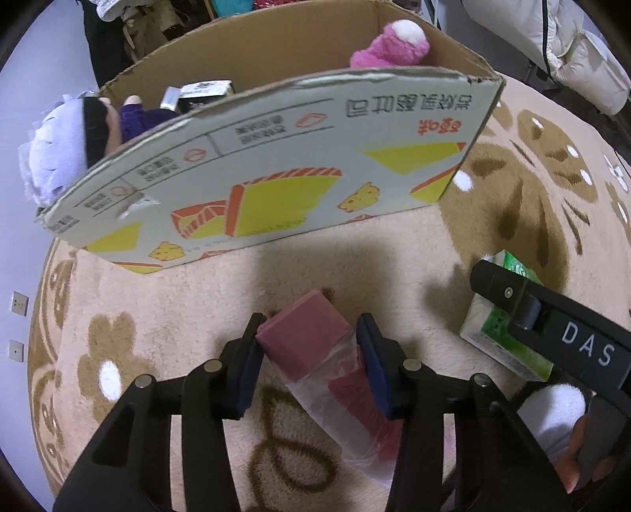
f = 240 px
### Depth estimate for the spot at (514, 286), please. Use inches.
It's 3.2 inches away.

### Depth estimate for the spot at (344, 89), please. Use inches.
It's 2.5 inches away.

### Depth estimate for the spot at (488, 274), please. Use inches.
It's 4.0 inches away.

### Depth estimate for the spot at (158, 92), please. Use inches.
It's 5.7 inches away.

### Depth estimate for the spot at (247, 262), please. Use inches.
It's 6.3 inches away.

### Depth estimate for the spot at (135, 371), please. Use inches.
It's 5.4 inches away.

